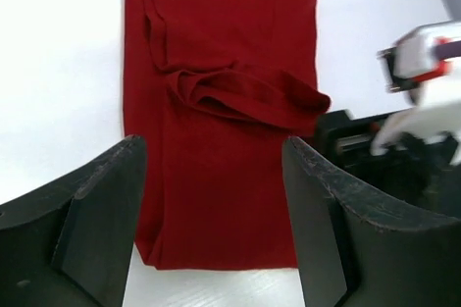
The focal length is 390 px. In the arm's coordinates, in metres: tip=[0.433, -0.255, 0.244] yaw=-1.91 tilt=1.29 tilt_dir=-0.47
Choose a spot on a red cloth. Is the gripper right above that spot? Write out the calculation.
Red cloth: pixel (220, 80)
Where the gripper would land: (119, 203)
Offset right in the picture ~ 0.089 m
Offset up in the picture ~ 0.128 m
Picture right, in the arm's axes = (cos(yaw), sin(yaw)) = (cos(-1.91), sin(-1.91)) = (-0.333, -0.943)
Picture up, in the arm's axes = (-sin(yaw), cos(yaw)) = (0.943, -0.333)
Move = offset right * picture right + offset up * picture up = 0.089 * (-0.333, -0.943) + 0.128 * (0.943, -0.333) = (0.091, -0.127) m
Target = tip + move = (0.433, -0.255) + (0.091, -0.127) = (0.524, -0.382) m
Length of the move = sqrt(0.091**2 + (-0.127)**2) = 0.156 m
Lined up (within 0.02 m)? 0.156 >= 0.02, so no
